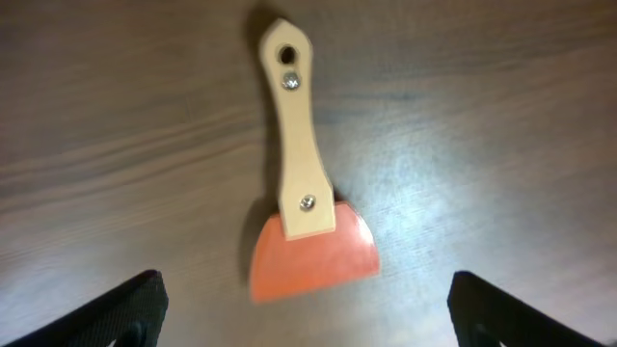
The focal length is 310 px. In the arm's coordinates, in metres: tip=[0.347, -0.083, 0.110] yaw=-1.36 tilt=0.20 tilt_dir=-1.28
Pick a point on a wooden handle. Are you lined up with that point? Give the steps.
Wooden handle: at (309, 221)
Where the gripper would land: (270, 155)
Offset right in the image ≈ 0.023 m
Offset up in the image ≈ -0.042 m
Image right, in the arm's axes = (cos(yaw), sin(yaw)) = (cos(-1.36), sin(-1.36)) = (0.209, -0.978)
Image up, in the arm's axes = (-sin(yaw), cos(yaw)) = (0.978, 0.209)
Move = offset right × image right + offset up × image up = 0.023 × (0.209, -0.978) + (-0.042) × (0.978, 0.209) = (-0.036, -0.031) m
New position = tip + move = (0.347, -0.083) + (-0.036, -0.031) = (0.311, -0.114) m
Length of the move = √((-0.036)² + (-0.031)²) = 0.048 m
Lined up (within 0.02 m)? 0.048 ≥ 0.02, so no
